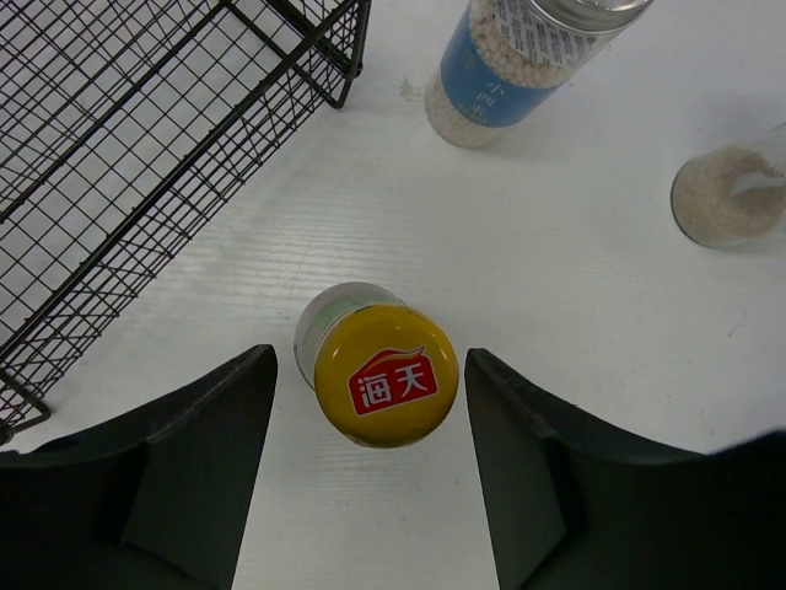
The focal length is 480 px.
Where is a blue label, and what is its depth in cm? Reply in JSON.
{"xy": [486, 98], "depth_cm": 23.4}
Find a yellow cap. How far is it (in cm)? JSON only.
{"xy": [386, 369], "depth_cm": 10.4}
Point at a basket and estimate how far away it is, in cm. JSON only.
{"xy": [143, 107], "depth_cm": 27.4}
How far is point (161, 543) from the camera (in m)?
0.078
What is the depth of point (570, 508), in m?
0.067
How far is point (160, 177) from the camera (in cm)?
27.3
